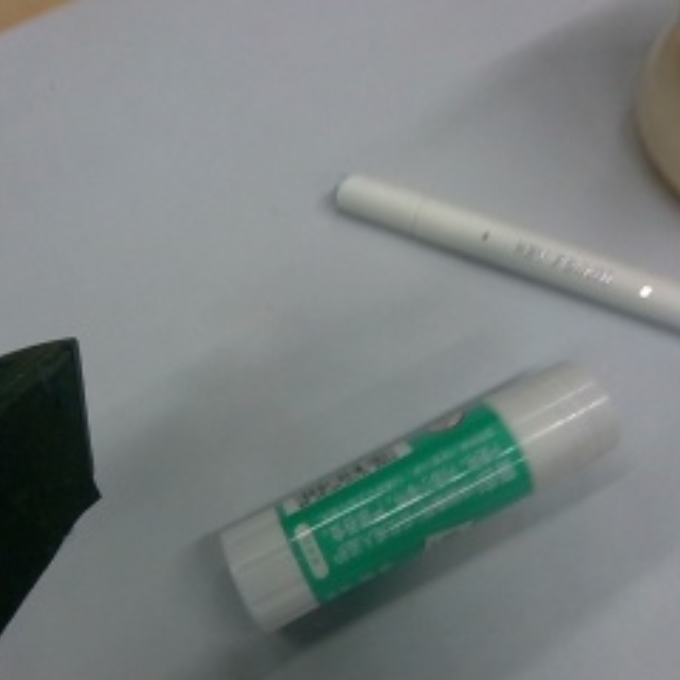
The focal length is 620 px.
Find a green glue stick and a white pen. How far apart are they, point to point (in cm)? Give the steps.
Green glue stick: at (437, 480), depth: about 14.0 cm
White pen: at (647, 296), depth: about 17.3 cm
Gap across the image: about 7.9 cm
Depth gap = 17.3 - 14.0 = 3.3 cm
Straight-line distance = sqrt(gap across the image^2 + depth gap^2) = sqrt(7.9^2 + 3.3^2) = 8.6 cm
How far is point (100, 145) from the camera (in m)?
0.23
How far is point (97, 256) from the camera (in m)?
0.21
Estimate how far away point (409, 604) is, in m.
0.15
